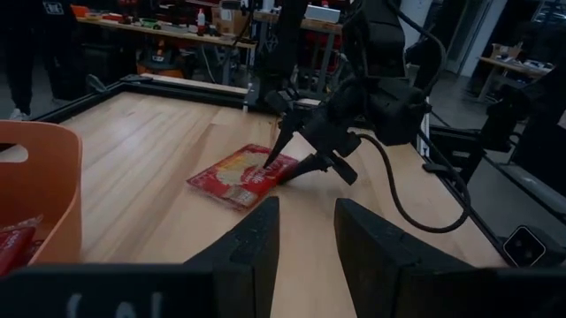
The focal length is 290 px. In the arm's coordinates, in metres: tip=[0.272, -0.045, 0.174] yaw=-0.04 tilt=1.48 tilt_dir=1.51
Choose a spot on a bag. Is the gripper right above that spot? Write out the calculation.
Bag: at (236, 175)
Going straight down, the gripper lands: below the picture
Error right in the picture ≈ -0.057 m
Error up in the picture ≈ 0.295 m
Picture right, in the arm's axes = (cos(yaw), sin(yaw)) = (cos(-0.04), sin(-0.04)) = (0.999, -0.040)
Picture up, in the arm's axes = (-sin(yaw), cos(yaw)) = (0.040, 0.999)
Move = error right × picture right + error up × picture up = -0.057 × (0.999, -0.040) + 0.295 × (0.040, 0.999) = (-0.045, 0.297) m
New position = tip + move = (0.272, -0.045) + (-0.045, 0.297) = (0.227, 0.252) m
Distance to move = √((-0.045)² + 0.297²) = 0.300 m
Lined up (within 0.02 m)? 0.300 ≥ 0.02, so no
